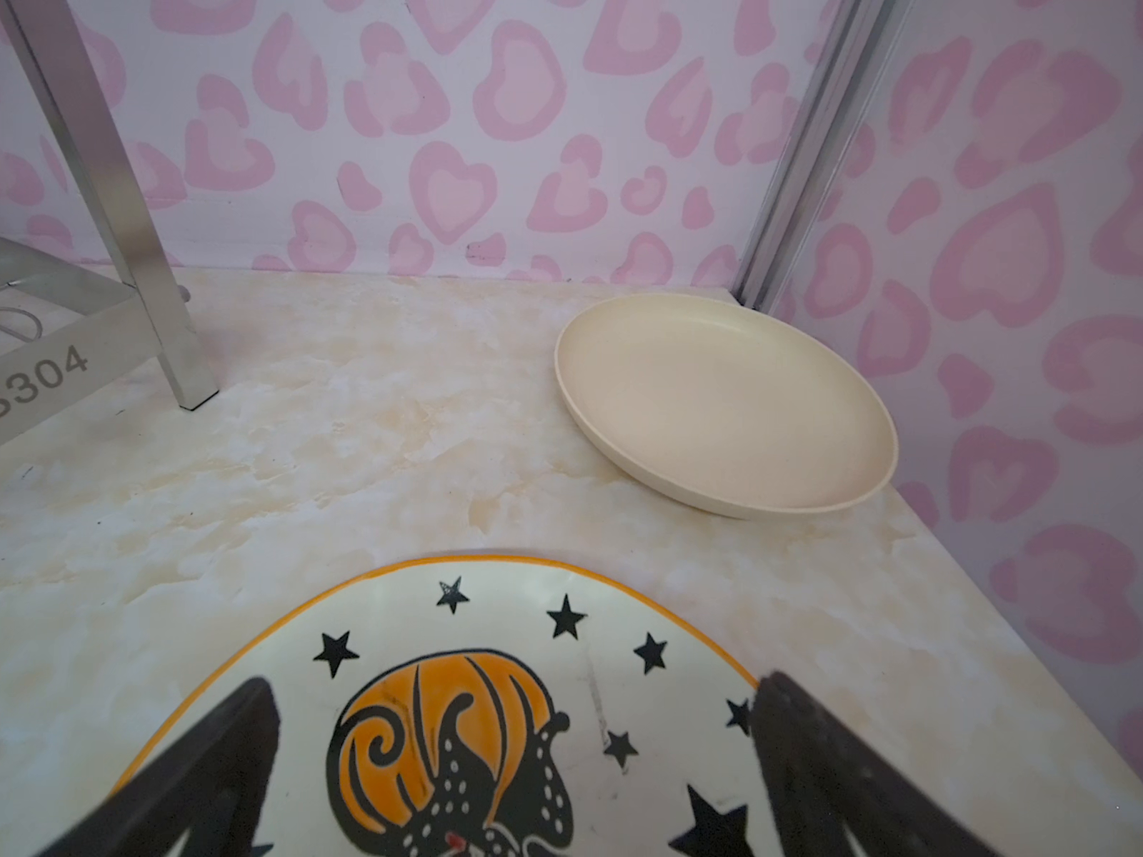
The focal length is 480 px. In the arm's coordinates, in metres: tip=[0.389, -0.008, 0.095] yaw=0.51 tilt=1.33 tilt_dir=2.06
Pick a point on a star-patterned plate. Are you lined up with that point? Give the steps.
Star-patterned plate: at (508, 709)
Where the gripper would land, going straight down: (488, 818)
Offset right in the picture ≈ 0.006 m
Offset up in the picture ≈ 0.029 m
Picture right, in the arm's axes = (cos(yaw), sin(yaw)) = (cos(0.51), sin(0.51)) = (0.873, 0.488)
Picture up, in the arm's axes = (-sin(yaw), cos(yaw)) = (-0.488, 0.873)
Move = offset right × picture right + offset up × picture up = 0.006 × (0.873, 0.488) + 0.029 × (-0.488, 0.873) = (-0.009, 0.028) m
Goal = tip + move = (0.389, -0.008) + (-0.009, 0.028) = (0.380, 0.020) m
Distance to move = √((-0.009)² + 0.028²) = 0.029 m
Lined up (within 0.02 m)? 0.029 ≥ 0.02, so no
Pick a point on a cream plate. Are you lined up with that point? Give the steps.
Cream plate: at (709, 397)
Where the gripper would land, going straight down: (488, 818)
Offset right in the picture ≈ 0.142 m
Offset up in the picture ≈ 0.217 m
Picture right, in the arm's axes = (cos(yaw), sin(yaw)) = (cos(0.51), sin(0.51)) = (0.873, 0.488)
Picture up, in the arm's axes = (-sin(yaw), cos(yaw)) = (-0.488, 0.873)
Move = offset right × picture right + offset up × picture up = 0.142 × (0.873, 0.488) + 0.217 × (-0.488, 0.873) = (0.018, 0.259) m
Goal = tip + move = (0.389, -0.008) + (0.018, 0.259) = (0.407, 0.251) m
Distance to move = √(0.018² + 0.259²) = 0.260 m
Lined up (within 0.02 m)? 0.260 ≥ 0.02, so no
